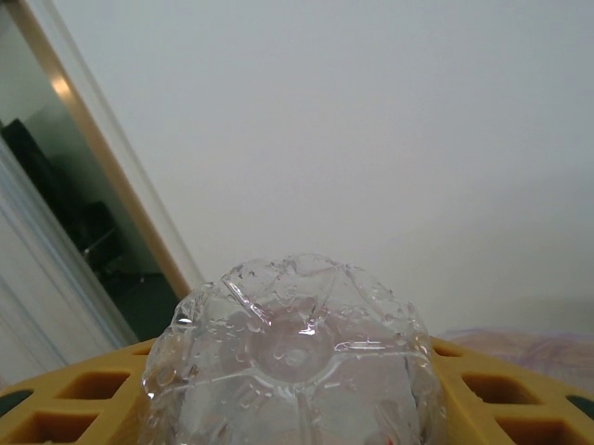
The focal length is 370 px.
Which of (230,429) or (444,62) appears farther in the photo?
(444,62)

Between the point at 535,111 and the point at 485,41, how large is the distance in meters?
0.085

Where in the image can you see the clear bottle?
[297, 362]

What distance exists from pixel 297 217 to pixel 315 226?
3.2 cm

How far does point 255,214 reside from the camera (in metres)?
0.617

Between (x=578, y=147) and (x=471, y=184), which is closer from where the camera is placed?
(x=578, y=147)

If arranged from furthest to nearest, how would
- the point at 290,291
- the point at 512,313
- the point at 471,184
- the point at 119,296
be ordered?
1. the point at 119,296
2. the point at 512,313
3. the point at 471,184
4. the point at 290,291

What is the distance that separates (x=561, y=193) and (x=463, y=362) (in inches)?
15.56

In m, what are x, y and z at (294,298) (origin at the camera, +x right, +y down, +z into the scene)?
(0.000, 0.017, 0.079)

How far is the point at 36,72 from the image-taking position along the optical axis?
2.992 metres

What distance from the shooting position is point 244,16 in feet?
1.487

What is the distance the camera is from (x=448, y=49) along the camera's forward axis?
36.5cm

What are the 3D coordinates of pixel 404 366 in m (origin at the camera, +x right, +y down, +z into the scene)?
(0.021, 0.028, 0.069)

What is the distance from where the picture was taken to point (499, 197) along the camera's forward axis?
41.2 centimetres

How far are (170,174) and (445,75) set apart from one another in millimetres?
490

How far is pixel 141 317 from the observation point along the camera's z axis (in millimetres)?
3112

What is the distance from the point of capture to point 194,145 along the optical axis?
60.6 centimetres

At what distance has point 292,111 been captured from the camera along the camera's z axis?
485 millimetres
